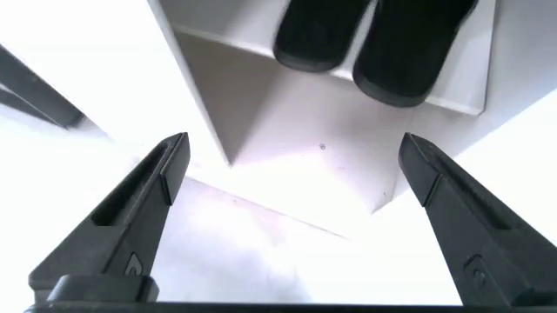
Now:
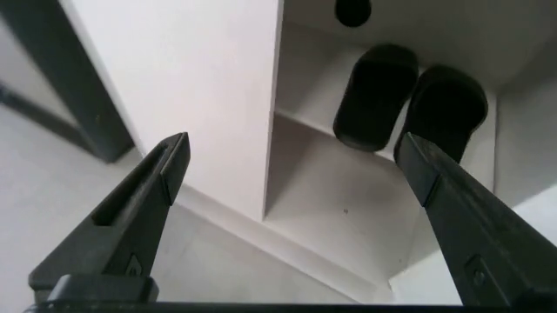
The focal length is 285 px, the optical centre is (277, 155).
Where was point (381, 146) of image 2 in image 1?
[338, 61]
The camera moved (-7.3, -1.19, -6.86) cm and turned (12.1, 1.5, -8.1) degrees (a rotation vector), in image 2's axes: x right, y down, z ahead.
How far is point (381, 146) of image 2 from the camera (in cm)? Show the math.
In image 1: (338, 61)
Lens distortion: small
Corrected for the turn = (338, 61) rotated by (-12.1, -1.5, 8.1) degrees = (336, 133)
Shift in x = 336 - 381 = -45 px
Pixels from centre = 336 - 277 = 59 px
Depth = (focal length * move right - pixels from centre * move ahead) / shift = (285 * (-7.3) - 59 * (-6.86)) / (-45) = (-2080.5 - (-404.74)) / (-45) = -1675.76 / (-45) = 37.2 cm
